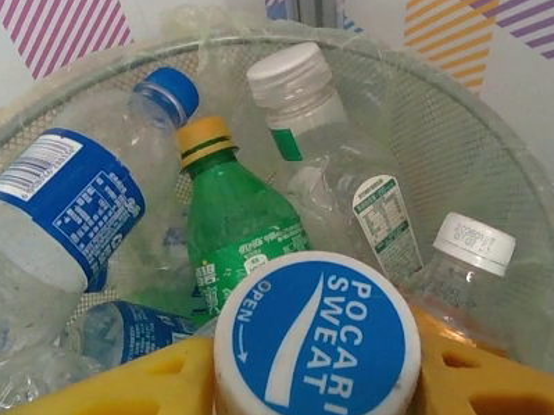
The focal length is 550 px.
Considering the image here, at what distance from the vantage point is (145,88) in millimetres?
269

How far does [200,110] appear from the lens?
301 mm

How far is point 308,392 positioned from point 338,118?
0.224 meters

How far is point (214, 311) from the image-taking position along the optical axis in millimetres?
260

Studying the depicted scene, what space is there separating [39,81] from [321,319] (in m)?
0.442

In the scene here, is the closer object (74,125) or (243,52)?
(74,125)

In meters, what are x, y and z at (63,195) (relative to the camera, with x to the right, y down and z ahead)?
(-0.082, -0.005, 0.213)

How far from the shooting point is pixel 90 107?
248 mm

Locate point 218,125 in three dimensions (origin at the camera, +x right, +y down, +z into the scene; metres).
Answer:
(-0.030, -0.042, 0.280)

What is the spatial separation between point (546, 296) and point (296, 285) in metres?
0.137

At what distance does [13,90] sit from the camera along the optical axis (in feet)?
1.484

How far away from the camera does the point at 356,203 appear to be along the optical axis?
28.0 centimetres

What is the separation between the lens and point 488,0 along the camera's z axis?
0.321 metres

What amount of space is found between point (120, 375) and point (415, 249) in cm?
24.6

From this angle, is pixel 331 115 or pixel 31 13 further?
pixel 31 13

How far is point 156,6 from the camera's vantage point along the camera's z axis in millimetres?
457

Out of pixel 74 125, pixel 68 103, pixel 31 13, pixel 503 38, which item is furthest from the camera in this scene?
pixel 31 13

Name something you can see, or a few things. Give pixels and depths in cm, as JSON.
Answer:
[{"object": "blue-capped bottle", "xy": [317, 349], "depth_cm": 8.0}, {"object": "plastic bottles", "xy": [233, 231], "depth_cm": 25.9}]
